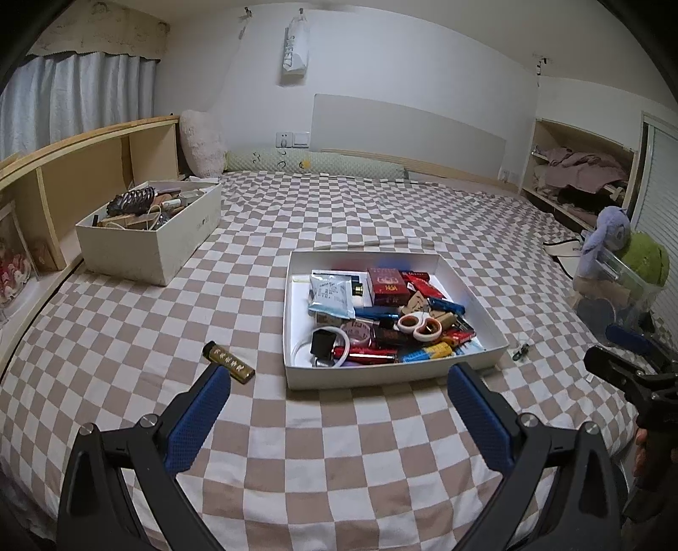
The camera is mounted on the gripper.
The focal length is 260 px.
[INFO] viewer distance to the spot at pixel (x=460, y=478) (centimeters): 19.8
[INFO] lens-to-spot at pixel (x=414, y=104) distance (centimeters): 105.4
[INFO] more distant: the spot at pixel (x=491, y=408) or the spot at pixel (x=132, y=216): spot at pixel (x=132, y=216)
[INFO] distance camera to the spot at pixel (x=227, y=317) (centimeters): 37.9
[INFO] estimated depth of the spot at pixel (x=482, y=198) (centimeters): 114.3
